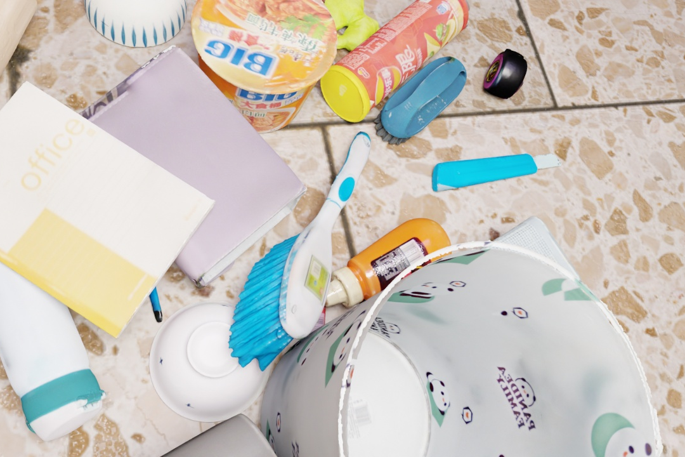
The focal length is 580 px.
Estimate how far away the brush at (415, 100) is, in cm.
69.7
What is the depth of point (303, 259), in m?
0.568
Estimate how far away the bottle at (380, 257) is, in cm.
61.1
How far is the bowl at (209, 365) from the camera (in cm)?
54.3
